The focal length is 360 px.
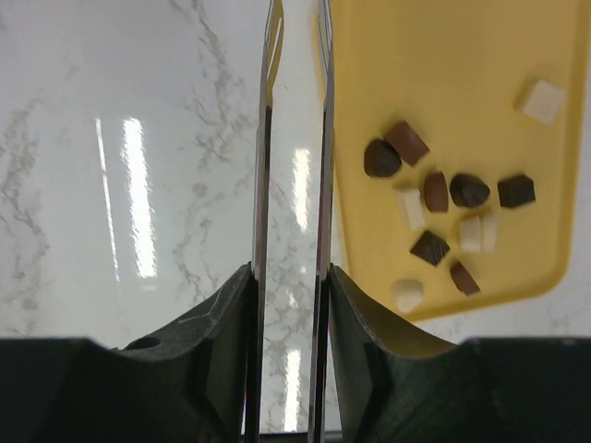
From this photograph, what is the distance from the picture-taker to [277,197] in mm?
319

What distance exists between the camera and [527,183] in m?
0.317

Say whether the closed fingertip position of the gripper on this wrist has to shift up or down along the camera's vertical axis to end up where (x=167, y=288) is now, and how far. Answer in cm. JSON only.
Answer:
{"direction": "down", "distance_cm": 4.1}

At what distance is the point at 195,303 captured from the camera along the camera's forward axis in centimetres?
34.5

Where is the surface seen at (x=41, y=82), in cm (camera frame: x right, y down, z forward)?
(-19.3, -10.7, 27.3)

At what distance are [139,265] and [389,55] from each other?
28.0 cm

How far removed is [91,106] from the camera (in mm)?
281

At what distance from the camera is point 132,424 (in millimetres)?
44

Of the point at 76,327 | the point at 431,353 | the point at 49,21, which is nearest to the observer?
the point at 431,353

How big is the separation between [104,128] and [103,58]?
52 mm

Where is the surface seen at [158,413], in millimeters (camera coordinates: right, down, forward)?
(-20, 28, 52)

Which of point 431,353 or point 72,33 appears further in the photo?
point 72,33

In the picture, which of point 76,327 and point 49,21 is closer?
point 49,21

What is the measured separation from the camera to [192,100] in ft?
0.940

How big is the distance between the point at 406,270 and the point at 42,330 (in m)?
0.354

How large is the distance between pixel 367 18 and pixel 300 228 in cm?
17.9

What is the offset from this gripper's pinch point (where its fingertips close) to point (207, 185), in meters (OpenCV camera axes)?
(-0.072, -0.052, 0.161)

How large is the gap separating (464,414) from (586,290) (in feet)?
1.503

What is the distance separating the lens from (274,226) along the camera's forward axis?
12.87 inches

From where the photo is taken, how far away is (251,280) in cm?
13.0

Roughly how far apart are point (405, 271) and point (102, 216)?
0.282 m

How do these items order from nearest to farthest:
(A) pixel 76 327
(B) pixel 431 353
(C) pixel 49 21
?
(B) pixel 431 353 → (C) pixel 49 21 → (A) pixel 76 327

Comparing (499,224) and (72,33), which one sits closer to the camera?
(72,33)

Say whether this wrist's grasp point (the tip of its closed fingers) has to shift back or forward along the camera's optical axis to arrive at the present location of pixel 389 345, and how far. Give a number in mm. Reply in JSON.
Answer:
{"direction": "back", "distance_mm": 80}

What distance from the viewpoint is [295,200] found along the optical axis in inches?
12.63

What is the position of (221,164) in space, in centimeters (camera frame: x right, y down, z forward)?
(-6.1, -4.9, 30.5)

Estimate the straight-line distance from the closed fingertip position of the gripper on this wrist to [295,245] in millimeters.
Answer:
186
